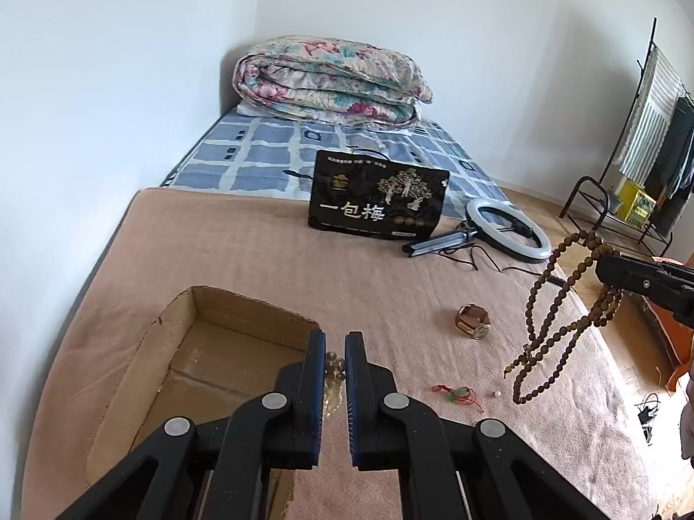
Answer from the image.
Out of the black snack bag seen at 361,193 and the cardboard box seen at 214,351, the one further from the camera is the black snack bag.
Tip to tip, the black snack bag seen at 361,193 measures about 23.6 cm.
The camera sees the brown-strap watch seen at 471,319 at a depth of 46.2 cm.
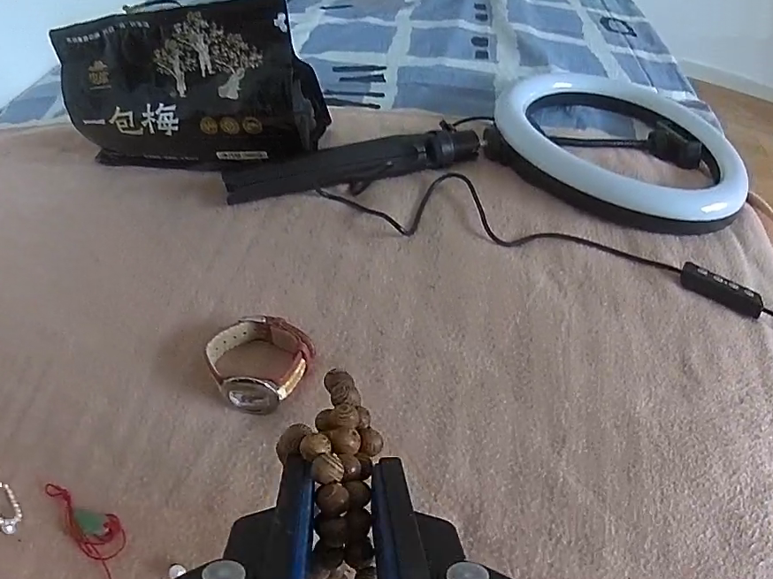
Out of the watch seen at 252,393 and the black snack bag seen at 184,87, the one further from the camera is the black snack bag.
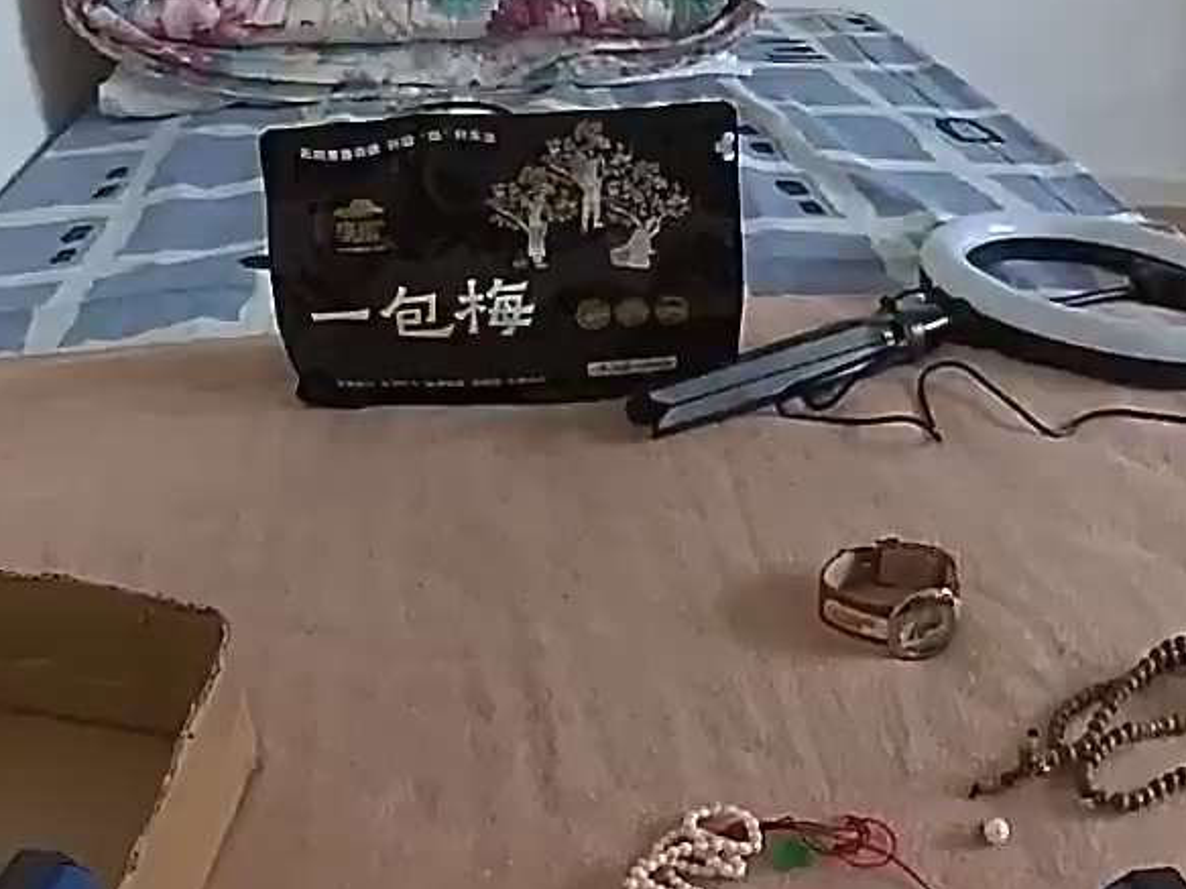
Out of the brown watch seen at 887,593 and the black snack bag seen at 470,253, the one further from the camera is the black snack bag.
